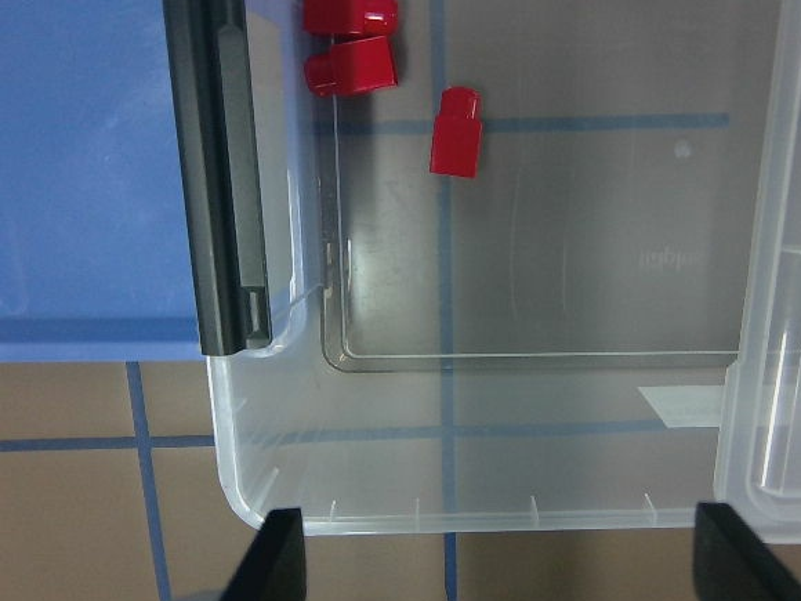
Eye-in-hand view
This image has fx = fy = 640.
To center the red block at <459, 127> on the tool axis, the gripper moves 0.01 m to the left and 0.13 m up.
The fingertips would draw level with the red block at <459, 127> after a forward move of 0.27 m.
